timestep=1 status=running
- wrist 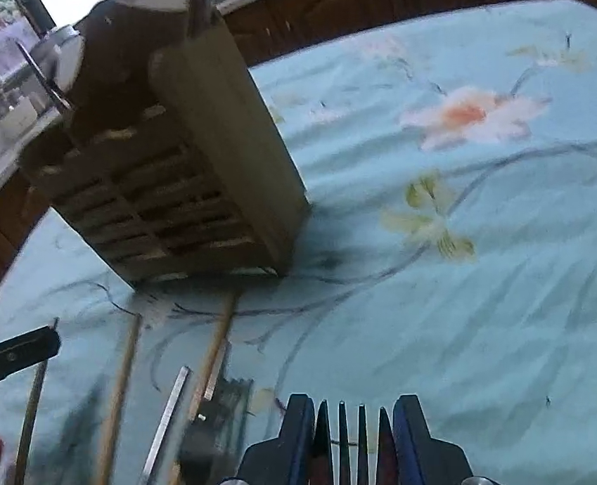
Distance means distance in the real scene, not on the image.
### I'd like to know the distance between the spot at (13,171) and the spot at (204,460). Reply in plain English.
In the real scene, the spot at (13,171) and the spot at (204,460) are separated by 126.2 centimetres, point to point.

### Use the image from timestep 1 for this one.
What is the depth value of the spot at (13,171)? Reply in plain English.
The distance from the camera to the spot at (13,171) is 108.4 centimetres.

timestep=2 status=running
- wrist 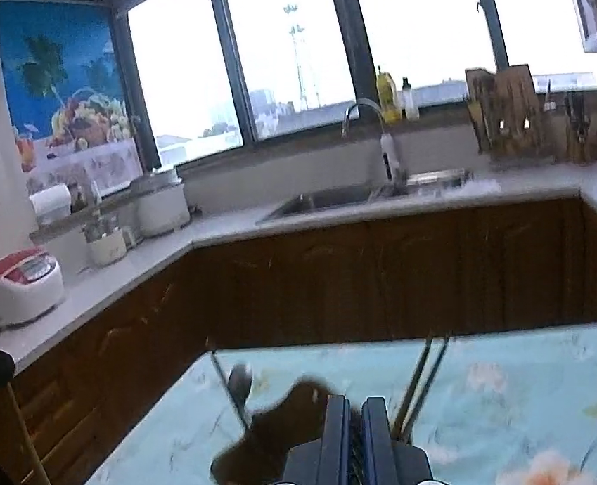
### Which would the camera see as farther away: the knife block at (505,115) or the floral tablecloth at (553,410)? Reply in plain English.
Of the knife block at (505,115) and the floral tablecloth at (553,410), the more remote from the camera is the knife block.

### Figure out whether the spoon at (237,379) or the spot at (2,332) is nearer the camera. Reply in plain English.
The spot at (2,332) and the spoon at (237,379) differ in depth, and the closer of them is the spoon at (237,379).

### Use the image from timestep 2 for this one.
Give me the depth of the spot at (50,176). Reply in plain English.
The camera sees the spot at (50,176) at a depth of 184.2 centimetres.

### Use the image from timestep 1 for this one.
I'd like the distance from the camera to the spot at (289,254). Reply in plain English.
The spot at (289,254) lies at roughly 25.8 centimetres from the camera.

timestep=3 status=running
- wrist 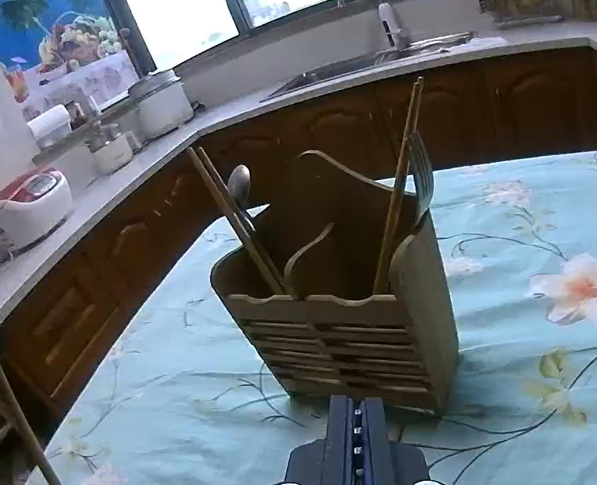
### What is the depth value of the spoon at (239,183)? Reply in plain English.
The photo places the spoon at (239,183) at a depth of 34.4 centimetres.

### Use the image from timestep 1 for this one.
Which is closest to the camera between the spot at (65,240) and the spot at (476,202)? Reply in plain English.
Comparing the spot at (65,240) and the spot at (476,202), the smaller distance from the camera belongs to the spot at (476,202).

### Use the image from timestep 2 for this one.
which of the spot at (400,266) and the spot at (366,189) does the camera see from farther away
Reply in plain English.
Of the spot at (400,266) and the spot at (366,189), the one farther from the camera is the spot at (366,189).

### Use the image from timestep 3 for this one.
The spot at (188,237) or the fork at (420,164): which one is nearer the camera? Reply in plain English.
The spot at (188,237) and the fork at (420,164) differ in depth, and the closer of them is the fork at (420,164).

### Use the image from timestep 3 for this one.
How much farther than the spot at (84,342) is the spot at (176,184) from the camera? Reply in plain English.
From the viewpoint, the spot at (176,184) is farther than the spot at (84,342) by approximately 43.6 centimetres.

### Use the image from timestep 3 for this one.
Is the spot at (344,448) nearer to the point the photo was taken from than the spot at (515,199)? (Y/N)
Y

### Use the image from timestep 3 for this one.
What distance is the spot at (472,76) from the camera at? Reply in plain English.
Looking through the camera, the spot at (472,76) is about 121.7 centimetres away.

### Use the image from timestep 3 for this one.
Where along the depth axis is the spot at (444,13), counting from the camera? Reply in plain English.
The distance between the camera and the spot at (444,13) comes out to 158.7 centimetres.

